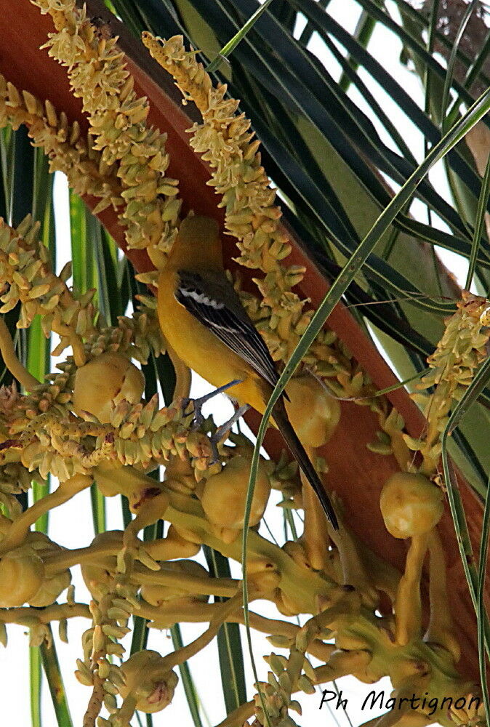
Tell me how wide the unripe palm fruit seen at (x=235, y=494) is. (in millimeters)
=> About 37mm.
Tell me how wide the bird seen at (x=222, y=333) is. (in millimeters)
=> About 44mm.
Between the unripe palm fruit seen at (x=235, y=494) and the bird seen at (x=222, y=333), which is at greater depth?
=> The bird is the more distant one.
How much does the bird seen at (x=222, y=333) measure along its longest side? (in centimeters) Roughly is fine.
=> Looks like 18cm.
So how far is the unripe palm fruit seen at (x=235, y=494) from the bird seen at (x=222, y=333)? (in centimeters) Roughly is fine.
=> Looks like 15cm.
